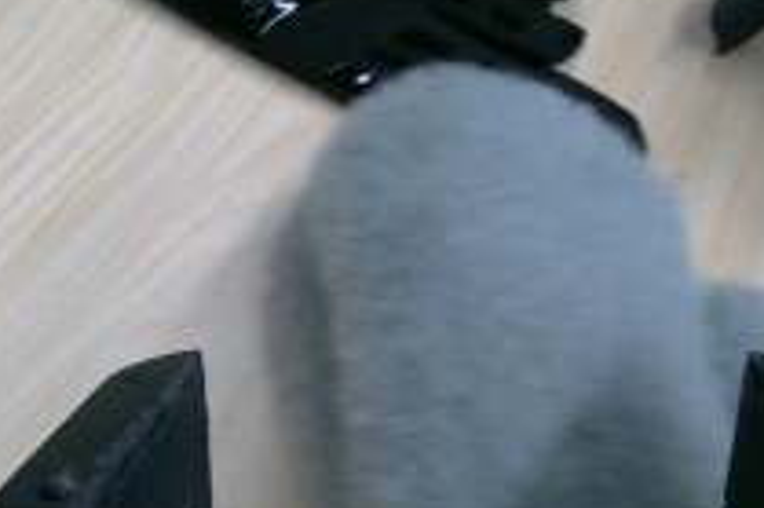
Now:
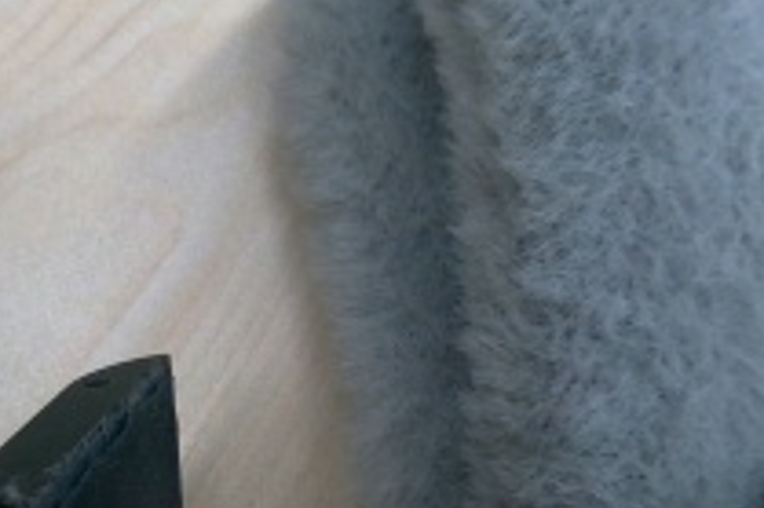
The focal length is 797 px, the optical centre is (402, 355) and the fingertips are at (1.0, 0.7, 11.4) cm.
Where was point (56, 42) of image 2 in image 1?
[123, 269]
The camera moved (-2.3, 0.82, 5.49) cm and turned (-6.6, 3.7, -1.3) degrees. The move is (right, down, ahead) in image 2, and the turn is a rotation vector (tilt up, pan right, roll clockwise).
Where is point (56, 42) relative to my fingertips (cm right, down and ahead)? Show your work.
Same point in image 1: (123, 269)
Lens distortion: small
Without the rotation = (123, 269) rotated by (6.6, -3.7, 1.3) degrees = (61, 164)
Disparity in y = 164 - 42 = 122 px
Pixels from centre = 164 - 355 = -191 px
Depth = (focal length * move down - pixels from centre * move ahead) / disparity = (797 * 0.82 - (-191) * 5.49) / 122 = (653.54 - (-1048.59)) / 122 = 1702.13 / 122 = 14.0 cm
Right of the camera = (x - centre x) * depth / focal length = (56 - 402) * 14.0 / 797 = -6.1 cm
Down from the camera = (y - centre y) * depth / focal length = (42 - 355) * 14.0 / 797 = -5.5 cm
Offset = (right, down, depth) - fingertips = (-6.1, -5.5, 14.0) - (1.0, 0.7, 11.4) = (-7.1, -6.2, 2.6) cm
Between the fingers? no
